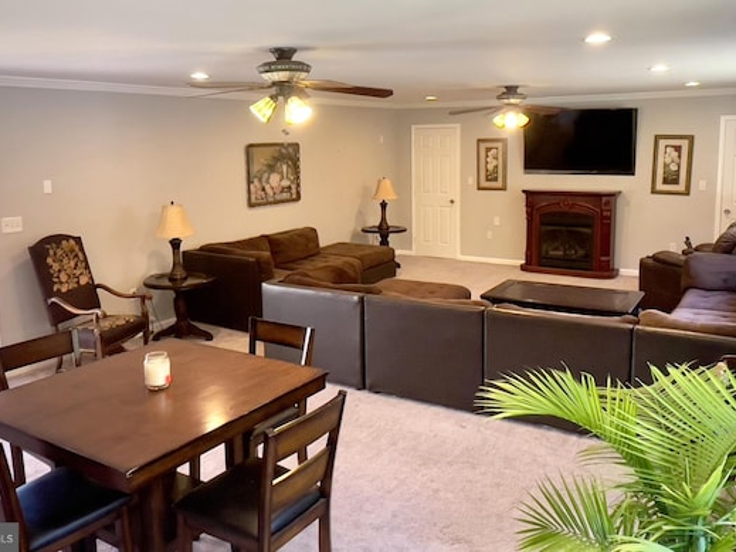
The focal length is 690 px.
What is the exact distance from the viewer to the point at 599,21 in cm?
323

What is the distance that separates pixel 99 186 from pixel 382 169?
479cm

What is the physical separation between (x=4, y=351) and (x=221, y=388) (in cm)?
107

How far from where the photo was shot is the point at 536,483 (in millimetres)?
3552

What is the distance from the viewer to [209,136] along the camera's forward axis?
23.4 ft

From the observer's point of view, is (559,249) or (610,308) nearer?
(610,308)

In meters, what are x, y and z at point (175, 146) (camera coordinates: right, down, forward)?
(-1.87, -1.25, 6.76)

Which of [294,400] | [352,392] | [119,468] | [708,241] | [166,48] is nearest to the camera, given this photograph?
[119,468]

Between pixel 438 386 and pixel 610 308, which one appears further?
pixel 610 308

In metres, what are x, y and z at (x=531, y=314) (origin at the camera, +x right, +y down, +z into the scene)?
(0.99, 0.23, 4.18)

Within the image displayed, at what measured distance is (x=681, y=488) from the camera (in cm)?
150

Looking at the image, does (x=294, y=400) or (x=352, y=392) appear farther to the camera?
(x=352, y=392)

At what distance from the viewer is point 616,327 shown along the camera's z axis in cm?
392

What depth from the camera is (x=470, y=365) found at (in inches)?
173

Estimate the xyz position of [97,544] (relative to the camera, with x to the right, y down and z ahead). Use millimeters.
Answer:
(-1183, 1171, 3052)

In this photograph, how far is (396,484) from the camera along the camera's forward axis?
11.8 ft

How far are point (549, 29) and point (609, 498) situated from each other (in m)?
2.33

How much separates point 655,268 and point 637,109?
104 inches

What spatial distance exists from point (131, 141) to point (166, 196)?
64 cm

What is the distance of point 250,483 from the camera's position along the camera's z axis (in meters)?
2.61

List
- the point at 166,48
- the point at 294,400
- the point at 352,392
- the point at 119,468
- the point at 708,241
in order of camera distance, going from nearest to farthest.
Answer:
the point at 119,468 → the point at 294,400 → the point at 166,48 → the point at 352,392 → the point at 708,241

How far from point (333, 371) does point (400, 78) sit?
2.58 m

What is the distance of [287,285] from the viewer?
508cm
